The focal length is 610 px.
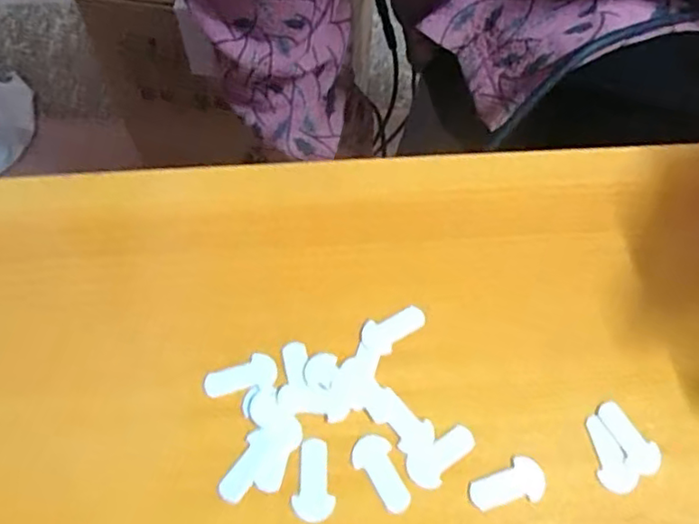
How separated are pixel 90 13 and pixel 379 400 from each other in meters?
0.52

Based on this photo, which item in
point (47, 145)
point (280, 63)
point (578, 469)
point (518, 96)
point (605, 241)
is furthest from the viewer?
point (47, 145)

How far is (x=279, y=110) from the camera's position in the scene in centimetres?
38.1

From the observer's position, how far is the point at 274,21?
0.32 meters

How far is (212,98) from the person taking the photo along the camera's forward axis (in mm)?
607

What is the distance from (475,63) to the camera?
31.4 centimetres

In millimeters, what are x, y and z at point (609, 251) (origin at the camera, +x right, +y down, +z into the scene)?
(70, -3, 164)

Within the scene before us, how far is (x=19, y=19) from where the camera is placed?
37.72 inches

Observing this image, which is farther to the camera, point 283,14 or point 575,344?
point 283,14

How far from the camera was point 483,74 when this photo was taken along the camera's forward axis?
0.31 m

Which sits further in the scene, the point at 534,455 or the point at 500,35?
the point at 500,35

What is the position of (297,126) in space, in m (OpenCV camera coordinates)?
(-0.033, -0.086, 0.389)

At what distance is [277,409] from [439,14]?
238 mm

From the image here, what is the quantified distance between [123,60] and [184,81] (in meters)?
0.06

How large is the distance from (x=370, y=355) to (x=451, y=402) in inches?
0.85

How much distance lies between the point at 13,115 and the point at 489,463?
834 mm

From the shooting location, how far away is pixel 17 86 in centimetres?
83.9

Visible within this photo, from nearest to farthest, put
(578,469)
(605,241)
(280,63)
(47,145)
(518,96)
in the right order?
(578,469), (605,241), (518,96), (280,63), (47,145)

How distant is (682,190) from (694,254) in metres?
0.02

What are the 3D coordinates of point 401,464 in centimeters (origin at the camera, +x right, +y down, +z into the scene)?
(1.1, 4.4, 13.4)

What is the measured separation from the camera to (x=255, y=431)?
137 millimetres

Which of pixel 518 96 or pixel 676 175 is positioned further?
pixel 518 96

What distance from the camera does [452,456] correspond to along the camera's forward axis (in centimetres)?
13.5
